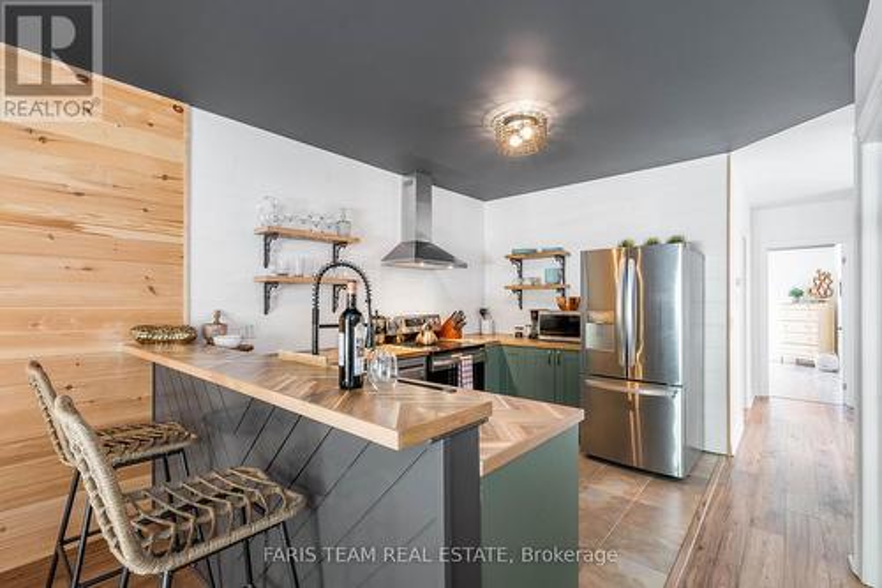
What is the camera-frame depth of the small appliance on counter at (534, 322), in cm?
461.7
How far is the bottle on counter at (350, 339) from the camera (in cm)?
127.4
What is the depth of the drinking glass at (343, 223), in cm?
341.5
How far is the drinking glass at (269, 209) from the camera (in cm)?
296.9
